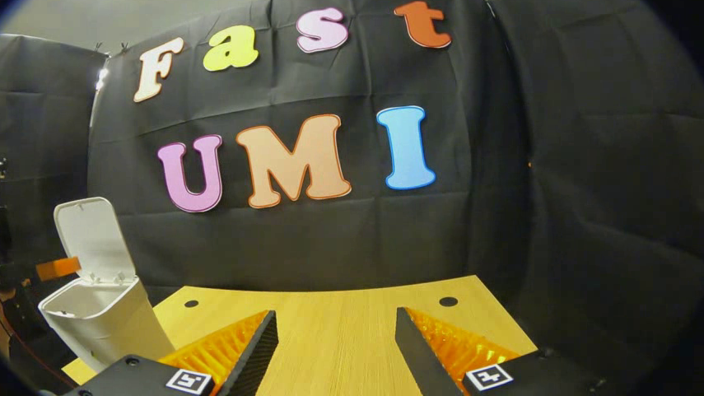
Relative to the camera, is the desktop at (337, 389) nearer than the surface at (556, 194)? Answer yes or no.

yes

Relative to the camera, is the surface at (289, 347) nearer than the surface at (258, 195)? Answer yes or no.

yes

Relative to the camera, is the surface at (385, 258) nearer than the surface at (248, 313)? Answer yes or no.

no

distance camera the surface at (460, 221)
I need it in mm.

984

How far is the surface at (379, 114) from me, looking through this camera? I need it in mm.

954

